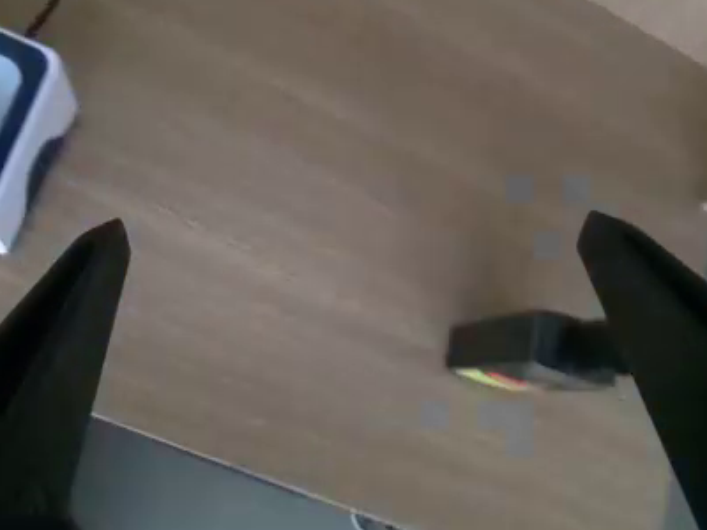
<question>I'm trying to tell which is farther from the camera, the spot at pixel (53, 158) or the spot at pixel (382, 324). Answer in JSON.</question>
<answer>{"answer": "spot at pixel (382, 324)"}</answer>
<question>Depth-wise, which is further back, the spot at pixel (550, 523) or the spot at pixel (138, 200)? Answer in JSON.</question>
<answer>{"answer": "spot at pixel (550, 523)"}</answer>
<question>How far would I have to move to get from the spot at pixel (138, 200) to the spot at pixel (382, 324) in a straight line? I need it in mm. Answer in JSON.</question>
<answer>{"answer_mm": 187}</answer>
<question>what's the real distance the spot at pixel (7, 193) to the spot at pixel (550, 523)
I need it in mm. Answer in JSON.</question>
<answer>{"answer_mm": 419}</answer>
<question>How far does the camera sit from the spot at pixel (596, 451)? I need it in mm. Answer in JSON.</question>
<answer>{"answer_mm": 454}</answer>
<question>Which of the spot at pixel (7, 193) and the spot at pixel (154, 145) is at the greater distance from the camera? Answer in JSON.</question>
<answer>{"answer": "spot at pixel (154, 145)"}</answer>
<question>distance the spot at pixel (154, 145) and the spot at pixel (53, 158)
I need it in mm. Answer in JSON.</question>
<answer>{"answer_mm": 64}</answer>
